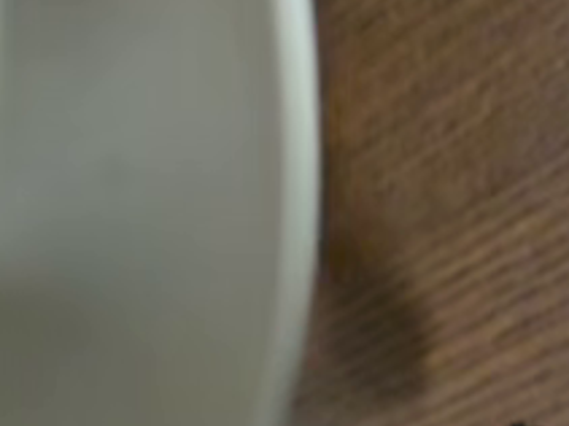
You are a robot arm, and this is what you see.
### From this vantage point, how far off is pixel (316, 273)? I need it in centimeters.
11.2 cm from the camera.

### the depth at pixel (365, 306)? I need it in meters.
Approximately 0.113 m.

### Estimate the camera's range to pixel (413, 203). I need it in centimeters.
I'd say 10.7 cm.

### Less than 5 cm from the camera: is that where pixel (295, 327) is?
No

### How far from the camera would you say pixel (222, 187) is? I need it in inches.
Approximately 4.3 in.

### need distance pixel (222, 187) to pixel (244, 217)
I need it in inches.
Around 0.2 in.

